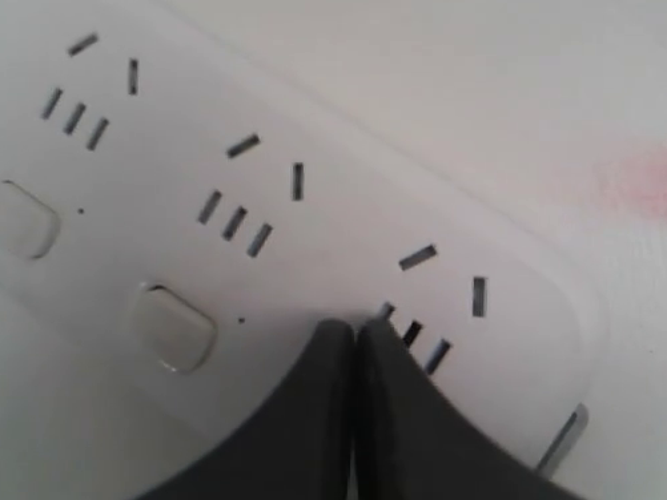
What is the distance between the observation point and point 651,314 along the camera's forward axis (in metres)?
0.134

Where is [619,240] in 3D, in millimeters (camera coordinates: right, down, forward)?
(59, -2, 134)

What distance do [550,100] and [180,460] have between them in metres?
0.116

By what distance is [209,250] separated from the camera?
0.134 metres

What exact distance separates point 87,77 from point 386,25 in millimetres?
65

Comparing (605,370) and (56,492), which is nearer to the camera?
(605,370)

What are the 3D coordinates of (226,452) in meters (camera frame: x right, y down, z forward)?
(-0.012, 0.022, 0.074)

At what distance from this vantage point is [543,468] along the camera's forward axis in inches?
5.44

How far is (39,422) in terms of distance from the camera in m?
0.164

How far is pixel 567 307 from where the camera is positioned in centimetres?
12.1

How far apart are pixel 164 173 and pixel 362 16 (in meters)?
0.055

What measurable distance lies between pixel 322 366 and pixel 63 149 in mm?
80

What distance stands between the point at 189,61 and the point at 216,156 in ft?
0.069

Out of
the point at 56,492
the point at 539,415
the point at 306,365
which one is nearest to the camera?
the point at 306,365

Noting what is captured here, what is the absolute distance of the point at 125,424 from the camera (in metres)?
0.159

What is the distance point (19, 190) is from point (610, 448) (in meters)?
0.136

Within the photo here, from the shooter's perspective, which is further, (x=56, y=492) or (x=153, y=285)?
(x=56, y=492)

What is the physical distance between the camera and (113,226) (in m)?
0.138

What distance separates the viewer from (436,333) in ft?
0.412

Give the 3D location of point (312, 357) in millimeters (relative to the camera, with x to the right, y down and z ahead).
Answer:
(-3, 16, 101)

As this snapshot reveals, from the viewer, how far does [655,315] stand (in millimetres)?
134

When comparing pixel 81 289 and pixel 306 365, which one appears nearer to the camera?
pixel 306 365

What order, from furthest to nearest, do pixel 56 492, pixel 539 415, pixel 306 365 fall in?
pixel 56 492, pixel 539 415, pixel 306 365
